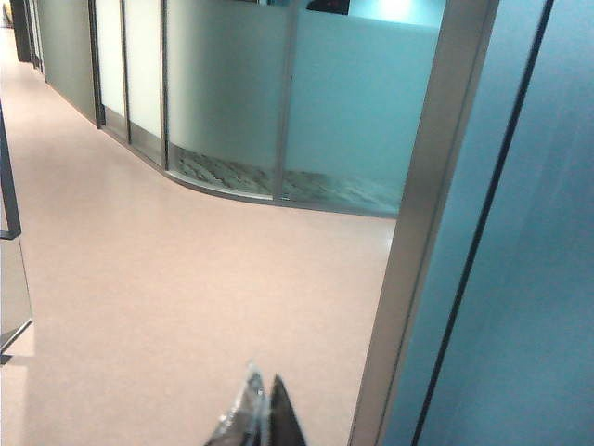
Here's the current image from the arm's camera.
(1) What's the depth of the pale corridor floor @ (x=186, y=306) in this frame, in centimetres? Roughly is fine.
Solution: Roughly 147cm from the viewpoint.
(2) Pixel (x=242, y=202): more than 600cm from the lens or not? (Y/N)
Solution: N
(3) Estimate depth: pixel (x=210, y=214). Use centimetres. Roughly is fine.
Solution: Roughly 221cm from the viewpoint.
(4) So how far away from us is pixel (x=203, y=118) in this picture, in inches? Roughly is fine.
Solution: Maybe 97in.
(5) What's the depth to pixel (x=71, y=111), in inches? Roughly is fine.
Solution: Roughly 146in.
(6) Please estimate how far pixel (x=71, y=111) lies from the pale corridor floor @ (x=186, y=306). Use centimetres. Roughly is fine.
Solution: 304cm or so.
